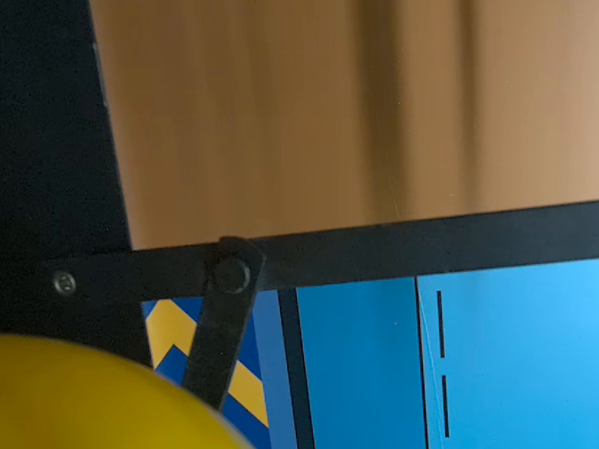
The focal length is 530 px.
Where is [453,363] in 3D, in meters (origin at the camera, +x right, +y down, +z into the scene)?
(0.083, 0.070, 0.276)

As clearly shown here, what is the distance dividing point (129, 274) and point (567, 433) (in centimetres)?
24.8

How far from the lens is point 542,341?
0.27 metres

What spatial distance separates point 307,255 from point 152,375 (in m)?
0.05

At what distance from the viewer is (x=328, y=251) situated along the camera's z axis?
12.1 centimetres

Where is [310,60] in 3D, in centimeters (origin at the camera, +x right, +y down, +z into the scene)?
(0.3, -3.4, 12.5)

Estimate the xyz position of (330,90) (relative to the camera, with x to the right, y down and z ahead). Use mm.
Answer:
(8, -28, 124)

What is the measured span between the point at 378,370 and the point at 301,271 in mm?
180

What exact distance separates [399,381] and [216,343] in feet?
0.60

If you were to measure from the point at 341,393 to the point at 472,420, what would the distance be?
73 mm

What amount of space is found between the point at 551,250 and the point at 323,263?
0.05m

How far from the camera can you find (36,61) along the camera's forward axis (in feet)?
0.44

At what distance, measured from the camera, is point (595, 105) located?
110 millimetres

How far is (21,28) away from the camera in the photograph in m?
0.13

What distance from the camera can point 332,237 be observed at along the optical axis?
121mm

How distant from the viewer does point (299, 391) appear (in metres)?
0.29

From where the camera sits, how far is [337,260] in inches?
4.73

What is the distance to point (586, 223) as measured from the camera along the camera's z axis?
0.11 m
